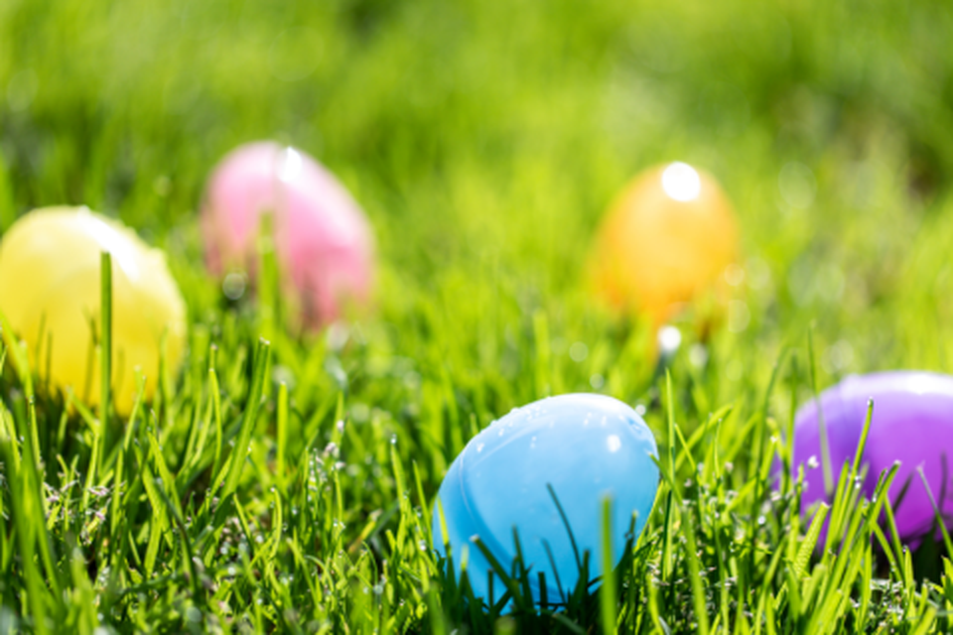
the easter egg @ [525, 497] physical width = 39 mm
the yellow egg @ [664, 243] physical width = 41 mm
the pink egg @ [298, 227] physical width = 45 mm
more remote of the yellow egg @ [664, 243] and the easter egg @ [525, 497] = The yellow egg
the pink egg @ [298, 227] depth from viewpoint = 386 mm
